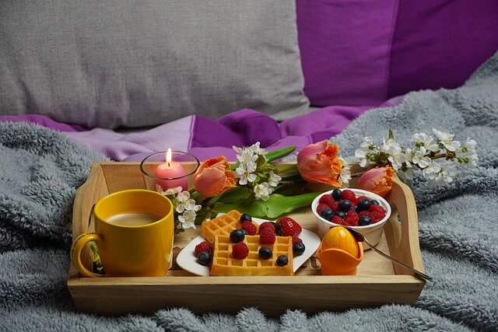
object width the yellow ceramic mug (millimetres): 127
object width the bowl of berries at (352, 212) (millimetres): 96
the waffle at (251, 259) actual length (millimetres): 92
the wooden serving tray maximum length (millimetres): 399
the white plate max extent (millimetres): 171
